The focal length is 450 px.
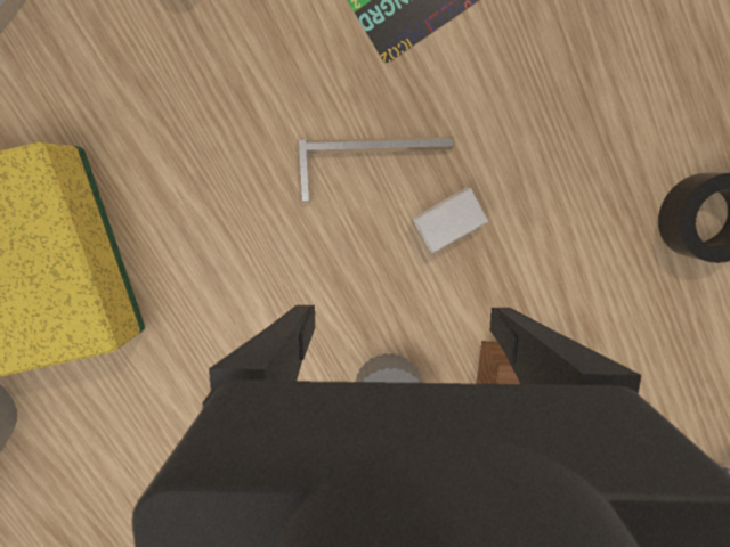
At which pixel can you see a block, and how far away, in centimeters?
(449,219), 25.2 centimeters

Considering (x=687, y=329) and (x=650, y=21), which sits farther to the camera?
(x=687, y=329)

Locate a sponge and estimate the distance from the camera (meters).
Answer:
(58, 262), 0.233 meters

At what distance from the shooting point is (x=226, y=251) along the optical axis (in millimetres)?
268

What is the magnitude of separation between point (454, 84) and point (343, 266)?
0.12 metres

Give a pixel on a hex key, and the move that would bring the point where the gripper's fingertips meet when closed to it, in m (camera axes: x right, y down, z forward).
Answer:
[359, 147], offset (-0.016, -0.085, 0.089)

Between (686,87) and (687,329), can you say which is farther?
(687,329)

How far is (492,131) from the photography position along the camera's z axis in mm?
255

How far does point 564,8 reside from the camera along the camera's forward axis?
242 mm

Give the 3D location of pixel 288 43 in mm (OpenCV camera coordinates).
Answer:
(-41, -124, 245)

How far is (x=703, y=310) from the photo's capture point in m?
0.28

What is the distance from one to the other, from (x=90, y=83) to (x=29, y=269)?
10.5cm

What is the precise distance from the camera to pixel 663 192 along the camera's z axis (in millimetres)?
264

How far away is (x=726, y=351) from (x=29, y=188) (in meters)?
0.41

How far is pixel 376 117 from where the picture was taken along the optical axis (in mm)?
253

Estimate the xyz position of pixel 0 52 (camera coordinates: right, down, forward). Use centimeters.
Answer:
(-19.6, -11.8, 24.4)

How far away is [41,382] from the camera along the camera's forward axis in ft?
0.94

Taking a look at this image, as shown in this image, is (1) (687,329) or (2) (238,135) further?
(1) (687,329)

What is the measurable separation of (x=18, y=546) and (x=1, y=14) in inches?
13.11

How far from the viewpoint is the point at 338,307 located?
0.907ft
